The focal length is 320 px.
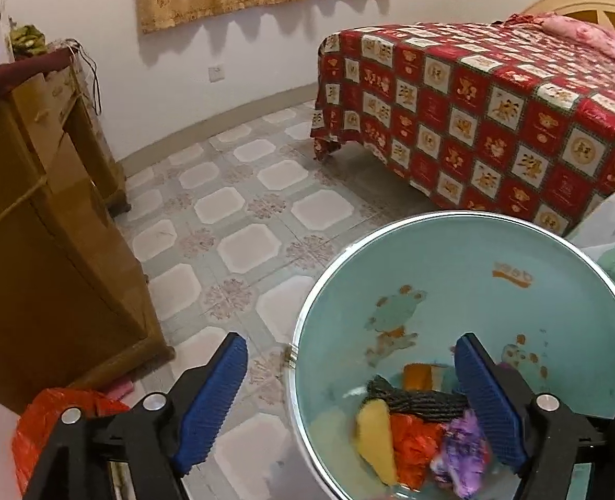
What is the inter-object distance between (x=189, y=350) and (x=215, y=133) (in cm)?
131.1

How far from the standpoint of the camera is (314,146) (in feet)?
4.42

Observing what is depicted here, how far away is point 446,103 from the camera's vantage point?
67.0cm

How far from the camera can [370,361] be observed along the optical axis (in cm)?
29.9

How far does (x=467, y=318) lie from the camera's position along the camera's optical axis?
28.0 cm

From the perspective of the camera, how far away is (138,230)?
1.24 meters

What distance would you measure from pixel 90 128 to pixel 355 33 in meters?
1.06

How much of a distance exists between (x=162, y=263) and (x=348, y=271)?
1033 millimetres

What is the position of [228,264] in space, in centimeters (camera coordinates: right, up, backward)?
(-26.2, -4.8, -103.9)

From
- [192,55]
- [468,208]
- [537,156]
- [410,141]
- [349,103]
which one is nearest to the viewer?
[537,156]

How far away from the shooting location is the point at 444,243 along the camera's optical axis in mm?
227

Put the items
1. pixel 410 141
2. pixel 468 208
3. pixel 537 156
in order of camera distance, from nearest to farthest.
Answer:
1. pixel 537 156
2. pixel 468 208
3. pixel 410 141

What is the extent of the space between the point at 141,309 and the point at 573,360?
2.940 feet

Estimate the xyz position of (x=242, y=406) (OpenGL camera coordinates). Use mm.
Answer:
(-168, -379, -715)

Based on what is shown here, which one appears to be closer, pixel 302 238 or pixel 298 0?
pixel 302 238

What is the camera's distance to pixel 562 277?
18.2 centimetres

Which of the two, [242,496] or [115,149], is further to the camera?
[115,149]

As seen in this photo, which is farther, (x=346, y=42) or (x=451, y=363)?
(x=346, y=42)

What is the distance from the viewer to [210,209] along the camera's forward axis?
1.25 m

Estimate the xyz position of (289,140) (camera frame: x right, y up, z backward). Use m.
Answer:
(-0.097, 0.541, -1.546)

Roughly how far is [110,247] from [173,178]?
82.0 centimetres

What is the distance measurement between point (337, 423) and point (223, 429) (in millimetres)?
602

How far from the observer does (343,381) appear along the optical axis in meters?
0.24
